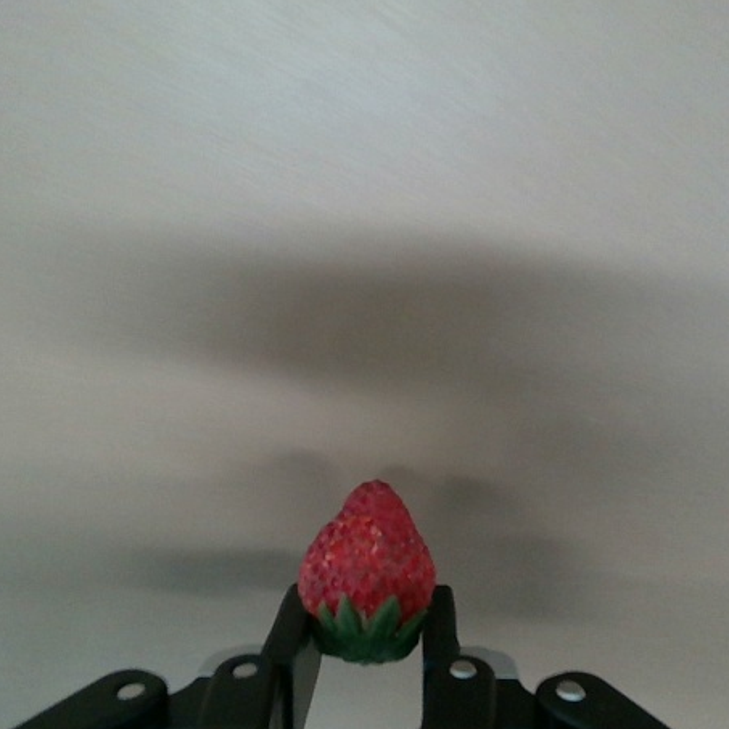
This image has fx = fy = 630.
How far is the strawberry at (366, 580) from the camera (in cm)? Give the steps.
Real size ≈ 3.8 cm
Opposite edges: (341, 656), (395, 494)
Size in the image = √((395 - 341)² + (656 - 494)²) = 171 px
Depth = focal length · real size / size in the image = 630 · 3.8 / 171 = 14.0 cm
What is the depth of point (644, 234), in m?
0.154
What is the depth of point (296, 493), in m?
0.173
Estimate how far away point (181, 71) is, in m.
0.139
